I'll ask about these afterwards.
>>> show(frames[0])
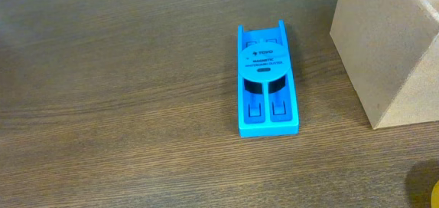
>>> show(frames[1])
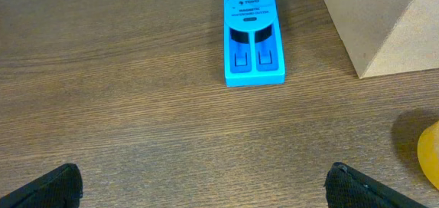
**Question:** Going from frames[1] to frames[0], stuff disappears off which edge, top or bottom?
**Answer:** bottom

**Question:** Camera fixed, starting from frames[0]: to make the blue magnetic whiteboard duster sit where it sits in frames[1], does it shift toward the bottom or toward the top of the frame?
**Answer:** toward the top

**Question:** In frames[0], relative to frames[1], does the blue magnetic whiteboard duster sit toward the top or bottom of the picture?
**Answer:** bottom

